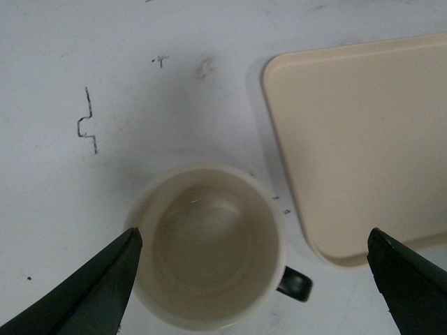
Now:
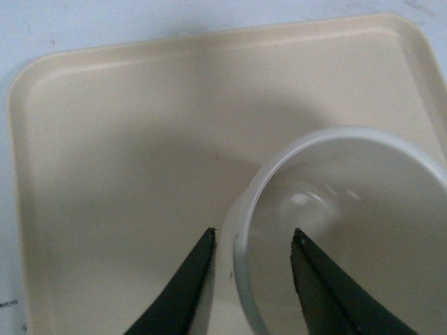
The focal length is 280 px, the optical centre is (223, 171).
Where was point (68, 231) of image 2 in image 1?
[307, 159]
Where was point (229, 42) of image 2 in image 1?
[386, 51]
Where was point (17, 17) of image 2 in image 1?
[256, 34]
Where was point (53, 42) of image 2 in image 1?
[278, 48]
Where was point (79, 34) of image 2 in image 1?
[293, 44]
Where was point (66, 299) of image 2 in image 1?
[312, 197]
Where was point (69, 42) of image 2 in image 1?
[288, 49]
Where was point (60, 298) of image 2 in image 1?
[309, 197]
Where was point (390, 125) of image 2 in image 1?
out of view
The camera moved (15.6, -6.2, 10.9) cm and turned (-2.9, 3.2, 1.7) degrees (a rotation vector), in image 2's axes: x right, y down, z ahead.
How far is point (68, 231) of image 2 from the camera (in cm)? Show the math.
Match in image 1: (307, 159)
Lens distortion: small
Corrected for the turn = (307, 159) rotated by (2.9, -3.2, -1.7) degrees = (290, 143)
Parallax in x = 290 - 68 = 222 px
Pixels from centre = 290 - 223 = 67 px
Depth = (focal length · move right - pixels from centre · move ahead) / parallax = (280 · 15.6 - 67 · 10.9) / 222 = (4368 - 730.3) / 222 = 3637.7 / 222 = 16.4 cm
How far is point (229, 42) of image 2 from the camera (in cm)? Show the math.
Match in image 1: (386, 51)
Lens distortion: small
Corrected for the turn = (386, 51) rotated by (2.9, -3.2, -1.7) degrees = (365, 33)
Parallax in x = 365 - 229 = 136 px
Pixels from centre = 365 - 223 = 142 px
Depth = (focal length · move right - pixels from centre · move ahead) / parallax = (280 · 15.6 - 142 · 10.9) / 136 = (4368 - 1547.8) / 136 = 2820.2 / 136 = 20.7 cm
